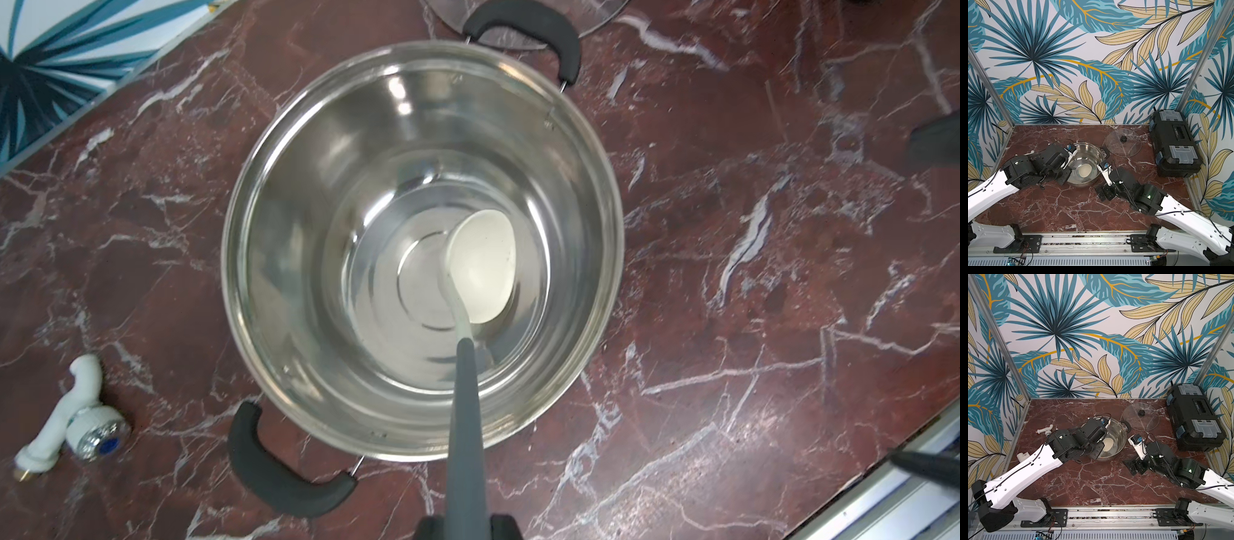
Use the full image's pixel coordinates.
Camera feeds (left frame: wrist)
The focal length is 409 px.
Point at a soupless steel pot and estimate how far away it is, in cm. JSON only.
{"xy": [323, 126], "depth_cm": 30.2}
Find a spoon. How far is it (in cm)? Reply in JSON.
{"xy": [466, 377], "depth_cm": 14.6}
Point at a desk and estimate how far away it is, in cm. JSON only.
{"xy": [765, 330], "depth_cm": 34.0}
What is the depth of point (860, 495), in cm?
31.2
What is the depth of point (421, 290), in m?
0.375
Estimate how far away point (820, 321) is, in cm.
33.7
